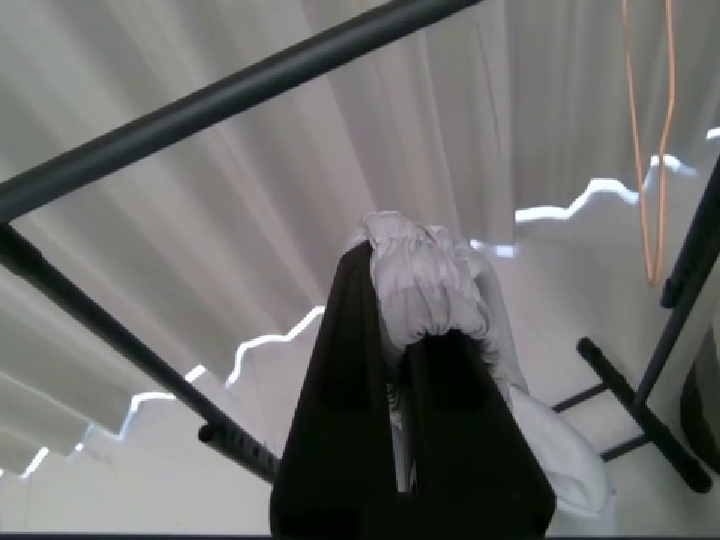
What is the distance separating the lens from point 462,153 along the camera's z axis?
127.1cm

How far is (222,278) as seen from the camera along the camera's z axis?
50.99 inches

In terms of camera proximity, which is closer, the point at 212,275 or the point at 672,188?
the point at 212,275

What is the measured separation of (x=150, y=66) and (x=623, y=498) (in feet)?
4.338

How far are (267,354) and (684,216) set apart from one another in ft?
4.352

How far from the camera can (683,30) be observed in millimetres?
1215

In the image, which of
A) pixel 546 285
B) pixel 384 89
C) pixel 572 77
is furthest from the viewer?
pixel 546 285

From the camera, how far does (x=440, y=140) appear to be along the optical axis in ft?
3.918

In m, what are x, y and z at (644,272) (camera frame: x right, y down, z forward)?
(0.805, 0.007, 1.403)

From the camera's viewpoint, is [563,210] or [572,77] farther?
[563,210]

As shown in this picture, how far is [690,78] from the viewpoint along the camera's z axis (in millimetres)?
1330

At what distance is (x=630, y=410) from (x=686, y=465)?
150 millimetres

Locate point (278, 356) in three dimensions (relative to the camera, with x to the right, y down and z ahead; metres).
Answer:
(-0.259, 0.275, 1.531)

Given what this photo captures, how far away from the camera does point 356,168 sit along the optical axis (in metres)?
1.188

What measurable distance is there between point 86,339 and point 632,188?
1675mm

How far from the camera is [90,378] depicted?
139.5cm

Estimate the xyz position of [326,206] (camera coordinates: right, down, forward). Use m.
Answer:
(-0.087, -0.164, 1.250)

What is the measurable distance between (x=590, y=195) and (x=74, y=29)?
1468 millimetres

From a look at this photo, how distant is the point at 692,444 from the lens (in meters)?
1.085

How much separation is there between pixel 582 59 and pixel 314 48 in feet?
3.924

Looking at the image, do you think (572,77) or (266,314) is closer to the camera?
(572,77)

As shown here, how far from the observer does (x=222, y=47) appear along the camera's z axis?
2.912ft

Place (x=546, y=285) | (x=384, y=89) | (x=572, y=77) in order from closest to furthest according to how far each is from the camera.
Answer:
1. (x=384, y=89)
2. (x=572, y=77)
3. (x=546, y=285)
